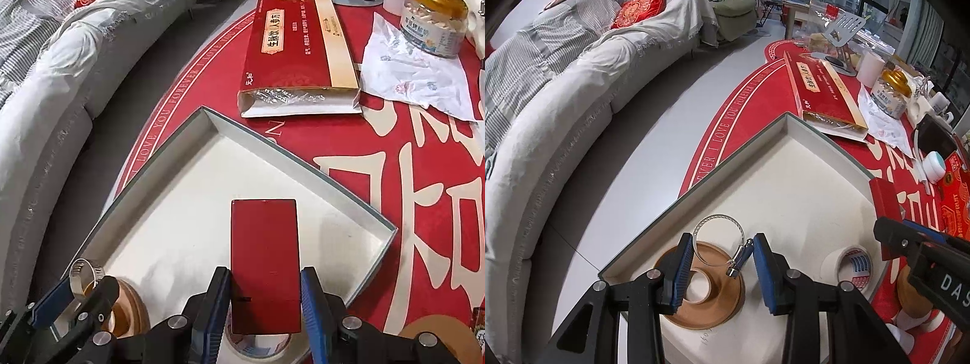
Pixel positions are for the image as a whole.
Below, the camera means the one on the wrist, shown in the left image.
Prompt: What gripper opening do I need for the flat red box at (265, 257) in centimeters? Roughly is fine.
Response: Something like 3 centimetres.

Prompt: So how far away from us is the flat red box at (265, 257) in this picture in centimeters? Roughly is fine.
Response: About 12 centimetres from the camera.

Prompt: Work out how far the white tape roll at (263, 348) is from the camera's viewpoint. [centimeters] Roughly is fine.
Response: I'd say 15 centimetres.

Prompt: How much does the flat red box at (265, 257) measure along its longest side in centimeters? Roughly is fine.
Response: around 7 centimetres

